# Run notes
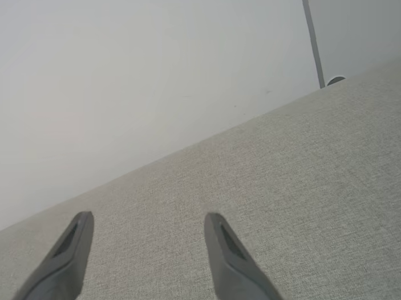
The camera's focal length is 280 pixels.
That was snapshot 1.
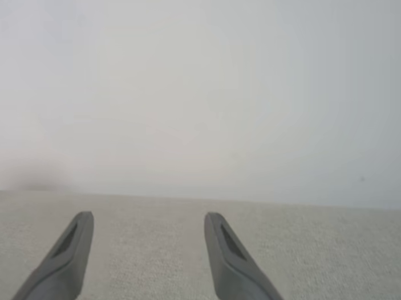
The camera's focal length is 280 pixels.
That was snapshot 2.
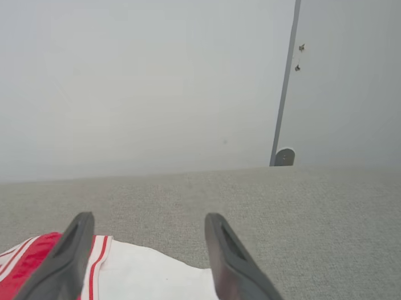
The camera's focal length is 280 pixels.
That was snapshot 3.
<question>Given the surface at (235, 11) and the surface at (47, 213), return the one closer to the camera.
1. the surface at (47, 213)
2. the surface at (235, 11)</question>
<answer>1. the surface at (47, 213)</answer>
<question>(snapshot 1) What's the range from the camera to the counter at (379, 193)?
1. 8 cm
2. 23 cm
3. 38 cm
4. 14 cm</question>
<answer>2. 23 cm</answer>
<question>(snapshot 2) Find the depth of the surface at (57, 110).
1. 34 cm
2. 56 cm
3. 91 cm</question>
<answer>2. 56 cm</answer>
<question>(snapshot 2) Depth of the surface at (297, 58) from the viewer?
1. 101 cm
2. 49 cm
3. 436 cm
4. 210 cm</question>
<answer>2. 49 cm</answer>
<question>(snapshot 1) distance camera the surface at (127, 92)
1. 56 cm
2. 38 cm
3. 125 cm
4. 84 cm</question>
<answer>1. 56 cm</answer>
